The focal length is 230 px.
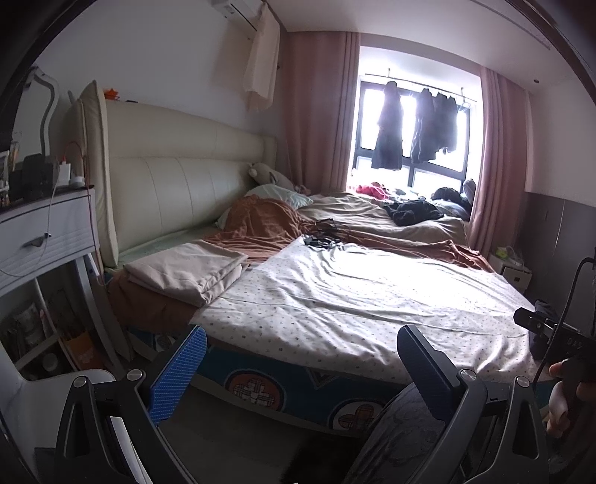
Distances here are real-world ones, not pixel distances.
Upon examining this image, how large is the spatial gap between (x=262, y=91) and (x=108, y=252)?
1505 mm

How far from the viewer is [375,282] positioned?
755 millimetres

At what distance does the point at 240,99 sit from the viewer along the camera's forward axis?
4.860 feet

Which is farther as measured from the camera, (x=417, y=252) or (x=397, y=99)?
(x=397, y=99)

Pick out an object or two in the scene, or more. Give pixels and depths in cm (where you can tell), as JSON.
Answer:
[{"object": "dotted sheet", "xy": [358, 298], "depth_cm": 62.0}, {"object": "rust-brown blanket", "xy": [261, 227], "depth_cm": 116.8}, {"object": "folded beige cloth", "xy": [186, 270], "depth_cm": 61.3}, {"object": "cream headboard", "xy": [179, 197], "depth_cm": 93.4}, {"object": "white nightstand", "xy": [45, 238]}]

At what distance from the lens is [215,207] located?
1232 millimetres

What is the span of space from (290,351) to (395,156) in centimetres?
235.0

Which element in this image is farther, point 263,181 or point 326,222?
point 263,181

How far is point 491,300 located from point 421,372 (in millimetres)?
934

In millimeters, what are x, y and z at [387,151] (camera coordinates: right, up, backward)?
(926, 1105, -2066)

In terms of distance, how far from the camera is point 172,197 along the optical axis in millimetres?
891

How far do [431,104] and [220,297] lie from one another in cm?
264.0

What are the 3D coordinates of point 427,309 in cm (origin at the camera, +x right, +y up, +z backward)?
(37.7, -15.2, -58.1)

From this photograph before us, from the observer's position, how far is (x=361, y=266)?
0.905m

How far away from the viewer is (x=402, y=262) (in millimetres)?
1014

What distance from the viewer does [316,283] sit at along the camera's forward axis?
0.697m

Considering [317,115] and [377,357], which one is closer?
[377,357]

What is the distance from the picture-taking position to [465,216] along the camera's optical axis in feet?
5.710
